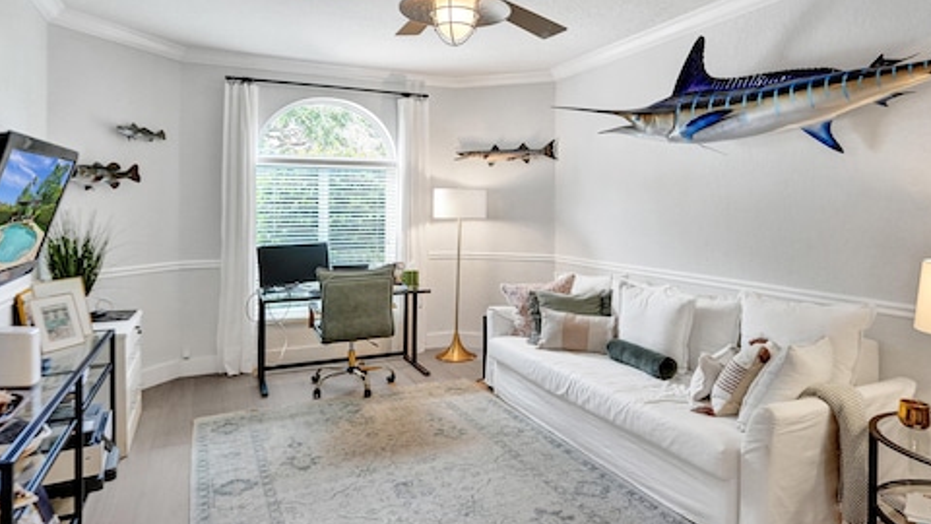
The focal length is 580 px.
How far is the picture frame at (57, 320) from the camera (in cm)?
290.6
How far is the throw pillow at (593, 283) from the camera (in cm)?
416.4
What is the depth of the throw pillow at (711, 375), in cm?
278.9
